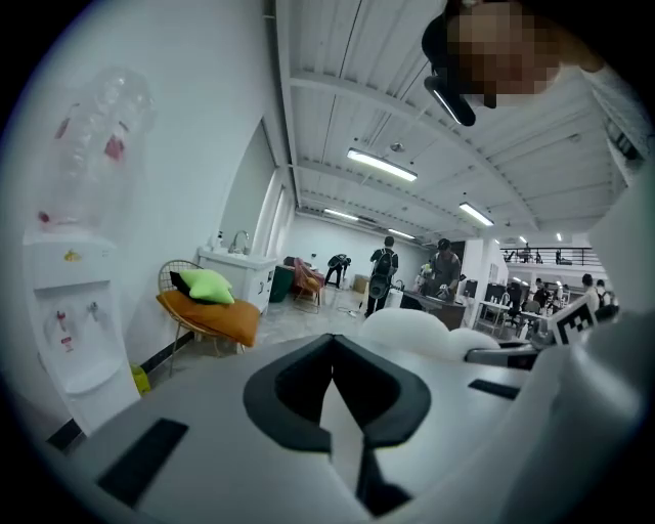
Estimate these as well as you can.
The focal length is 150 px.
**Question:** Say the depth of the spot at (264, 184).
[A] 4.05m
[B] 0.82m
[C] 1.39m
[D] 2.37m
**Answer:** [D]

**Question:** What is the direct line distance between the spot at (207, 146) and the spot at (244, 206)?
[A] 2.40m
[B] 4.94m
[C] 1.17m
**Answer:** [C]

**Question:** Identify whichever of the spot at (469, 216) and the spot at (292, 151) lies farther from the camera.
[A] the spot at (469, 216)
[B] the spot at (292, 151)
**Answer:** [A]

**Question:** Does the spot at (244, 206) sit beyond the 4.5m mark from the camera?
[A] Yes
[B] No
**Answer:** [B]

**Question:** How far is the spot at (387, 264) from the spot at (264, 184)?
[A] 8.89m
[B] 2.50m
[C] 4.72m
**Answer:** [B]

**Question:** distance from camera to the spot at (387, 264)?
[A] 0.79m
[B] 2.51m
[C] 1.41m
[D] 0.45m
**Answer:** [B]

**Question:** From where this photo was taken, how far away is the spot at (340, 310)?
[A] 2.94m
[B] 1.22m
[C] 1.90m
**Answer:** [A]

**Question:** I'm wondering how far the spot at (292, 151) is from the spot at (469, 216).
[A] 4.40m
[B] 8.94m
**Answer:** [A]

